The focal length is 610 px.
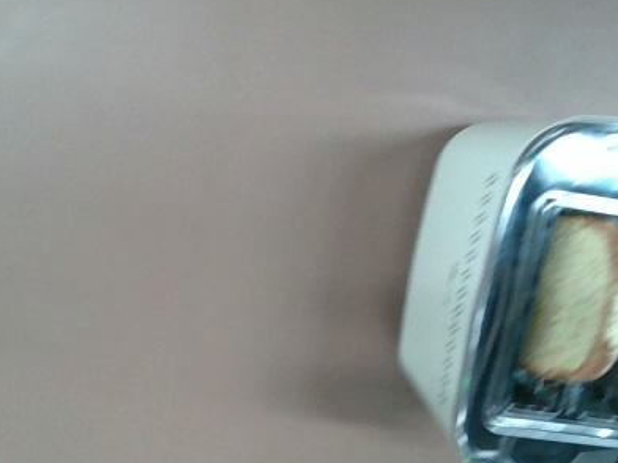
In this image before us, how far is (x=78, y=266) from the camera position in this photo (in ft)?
1.779

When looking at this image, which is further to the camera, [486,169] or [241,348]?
[241,348]

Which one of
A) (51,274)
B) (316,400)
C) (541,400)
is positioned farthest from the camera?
(316,400)

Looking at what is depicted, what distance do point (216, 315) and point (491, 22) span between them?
0.351 m

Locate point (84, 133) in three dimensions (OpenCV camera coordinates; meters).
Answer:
(-0.196, -0.086, 0.525)

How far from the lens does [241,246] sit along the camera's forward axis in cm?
55.5

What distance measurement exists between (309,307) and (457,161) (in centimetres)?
18.7

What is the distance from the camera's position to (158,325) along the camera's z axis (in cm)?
55.8

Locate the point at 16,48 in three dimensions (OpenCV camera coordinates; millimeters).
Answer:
(-248, -156, 509)

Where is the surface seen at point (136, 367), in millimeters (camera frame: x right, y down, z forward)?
(-165, 130, 563)

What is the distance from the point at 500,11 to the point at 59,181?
40.9 centimetres

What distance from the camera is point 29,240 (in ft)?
1.751

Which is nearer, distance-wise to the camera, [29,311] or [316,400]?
[29,311]

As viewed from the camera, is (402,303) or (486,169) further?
(402,303)

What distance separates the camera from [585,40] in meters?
0.559

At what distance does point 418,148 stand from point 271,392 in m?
0.265

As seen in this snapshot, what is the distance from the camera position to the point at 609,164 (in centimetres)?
39.2

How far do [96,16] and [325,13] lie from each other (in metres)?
0.192

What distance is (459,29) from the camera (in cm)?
54.6

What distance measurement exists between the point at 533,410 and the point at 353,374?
0.199 meters

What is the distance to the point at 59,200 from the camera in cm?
53.1

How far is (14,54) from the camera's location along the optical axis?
50.9cm

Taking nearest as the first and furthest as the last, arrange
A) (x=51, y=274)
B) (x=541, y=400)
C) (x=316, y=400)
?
(x=541, y=400)
(x=51, y=274)
(x=316, y=400)
